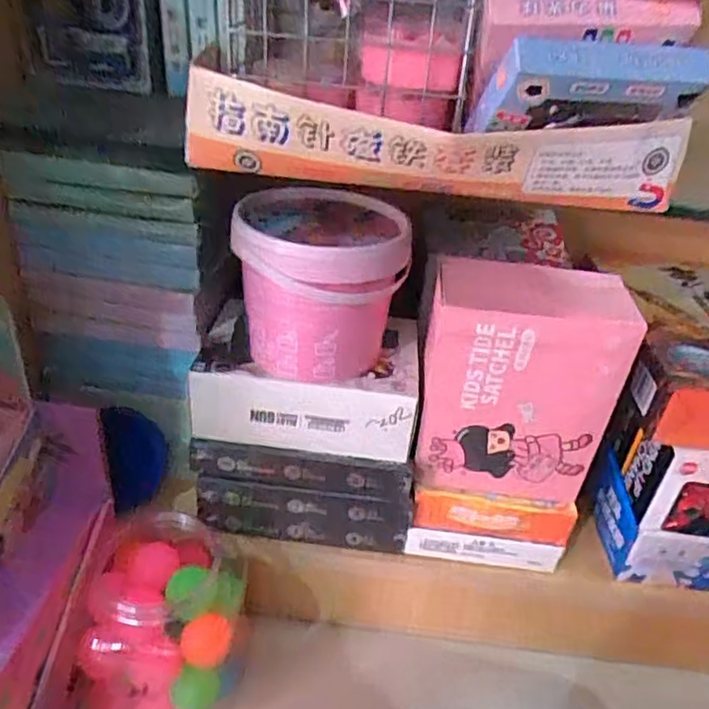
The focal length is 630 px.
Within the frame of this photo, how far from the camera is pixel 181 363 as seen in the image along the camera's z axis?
56.1cm

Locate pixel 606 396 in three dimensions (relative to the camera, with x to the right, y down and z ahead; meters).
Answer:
(0.192, 0.032, 0.481)

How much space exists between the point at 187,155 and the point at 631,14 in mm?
240

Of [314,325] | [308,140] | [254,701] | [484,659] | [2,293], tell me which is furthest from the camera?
[484,659]

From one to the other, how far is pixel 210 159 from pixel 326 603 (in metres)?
0.434

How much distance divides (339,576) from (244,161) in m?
0.399

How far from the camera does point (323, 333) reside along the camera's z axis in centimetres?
46.5

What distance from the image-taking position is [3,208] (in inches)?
18.92

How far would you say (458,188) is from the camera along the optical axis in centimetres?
35.4

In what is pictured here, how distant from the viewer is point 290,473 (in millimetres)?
535

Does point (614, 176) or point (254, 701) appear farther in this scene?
point (254, 701)

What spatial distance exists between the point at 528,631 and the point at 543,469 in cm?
18.9

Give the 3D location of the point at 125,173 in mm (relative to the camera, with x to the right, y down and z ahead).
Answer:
(-169, -134, 466)

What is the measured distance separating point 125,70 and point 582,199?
350 mm

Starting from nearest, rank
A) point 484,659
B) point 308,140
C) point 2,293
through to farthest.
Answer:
point 308,140, point 2,293, point 484,659

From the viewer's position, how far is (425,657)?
61.6 centimetres

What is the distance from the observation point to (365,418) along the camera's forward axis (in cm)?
50.3

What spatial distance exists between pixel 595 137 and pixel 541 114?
3.3cm

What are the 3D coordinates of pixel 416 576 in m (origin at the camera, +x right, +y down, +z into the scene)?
(0.057, 0.206, 0.586)

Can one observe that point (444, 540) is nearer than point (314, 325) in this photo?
No

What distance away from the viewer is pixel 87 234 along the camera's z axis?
0.495 metres

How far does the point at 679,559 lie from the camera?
55.7 centimetres

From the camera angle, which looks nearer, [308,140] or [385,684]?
[308,140]
